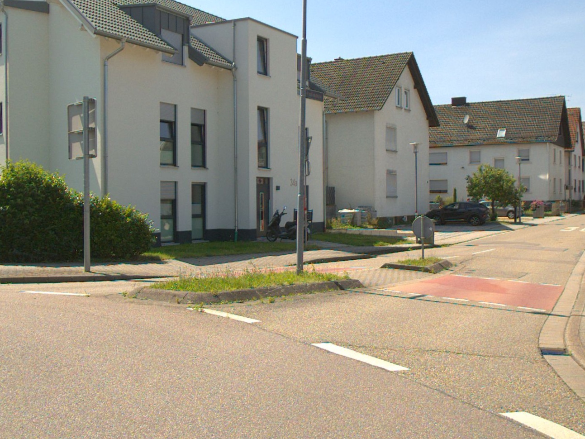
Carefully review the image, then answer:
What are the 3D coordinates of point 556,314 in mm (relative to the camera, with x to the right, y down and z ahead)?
(4247, 1451, 11935)

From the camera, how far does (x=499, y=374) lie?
7.08 m

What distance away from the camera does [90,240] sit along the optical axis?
55.6 ft

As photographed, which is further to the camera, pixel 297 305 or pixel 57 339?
pixel 297 305

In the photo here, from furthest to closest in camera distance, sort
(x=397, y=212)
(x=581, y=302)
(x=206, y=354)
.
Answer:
1. (x=397, y=212)
2. (x=581, y=302)
3. (x=206, y=354)

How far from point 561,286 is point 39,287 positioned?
11.0 m

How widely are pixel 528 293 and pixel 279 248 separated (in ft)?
39.1

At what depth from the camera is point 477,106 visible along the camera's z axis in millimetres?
79178

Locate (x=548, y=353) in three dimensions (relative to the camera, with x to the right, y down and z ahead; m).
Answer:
(2.91, 1.45, 8.44)

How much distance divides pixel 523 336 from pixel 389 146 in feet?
126

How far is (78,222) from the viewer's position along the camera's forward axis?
1944 cm

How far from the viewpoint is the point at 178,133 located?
27.8m

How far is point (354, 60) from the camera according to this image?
166 feet

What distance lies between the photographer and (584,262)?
22.7 meters

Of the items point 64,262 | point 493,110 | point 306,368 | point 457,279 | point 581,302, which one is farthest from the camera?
point 493,110

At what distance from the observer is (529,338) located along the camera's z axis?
367 inches

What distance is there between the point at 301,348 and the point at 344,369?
1.04 metres

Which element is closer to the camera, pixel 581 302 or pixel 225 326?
pixel 225 326

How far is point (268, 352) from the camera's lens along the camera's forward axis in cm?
770

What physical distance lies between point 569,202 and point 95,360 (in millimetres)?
78425

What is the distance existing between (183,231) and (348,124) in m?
20.0

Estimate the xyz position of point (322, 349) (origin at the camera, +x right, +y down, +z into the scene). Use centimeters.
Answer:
(33, 134, 796)

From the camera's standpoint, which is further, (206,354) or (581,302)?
(581,302)
